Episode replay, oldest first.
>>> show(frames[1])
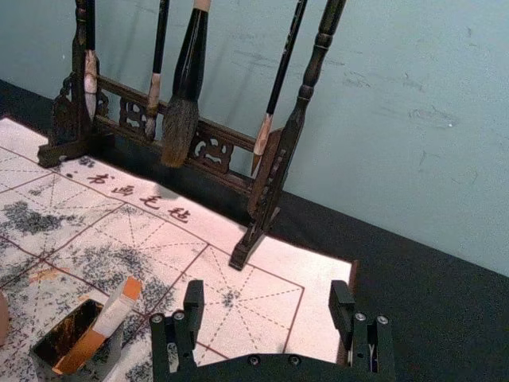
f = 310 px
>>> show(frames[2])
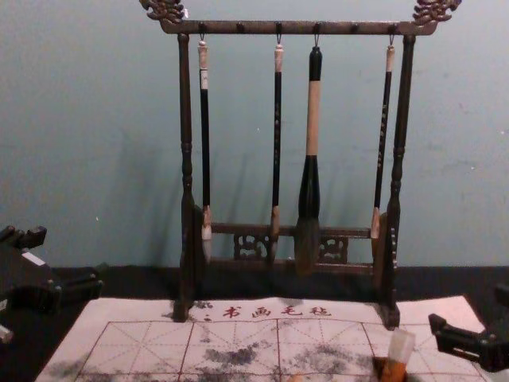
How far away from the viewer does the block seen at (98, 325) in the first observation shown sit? Approximately 16 centimeters
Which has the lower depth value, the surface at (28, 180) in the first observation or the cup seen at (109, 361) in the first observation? The cup seen at (109, 361) in the first observation
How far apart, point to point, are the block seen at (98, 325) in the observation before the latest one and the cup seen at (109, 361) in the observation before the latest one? Approximately 6 centimeters
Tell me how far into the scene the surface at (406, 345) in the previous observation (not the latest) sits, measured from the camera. Approximately 26 centimeters
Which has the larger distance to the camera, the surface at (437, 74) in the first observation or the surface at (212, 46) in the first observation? The surface at (212, 46) in the first observation
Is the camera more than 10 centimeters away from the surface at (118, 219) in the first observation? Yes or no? Yes
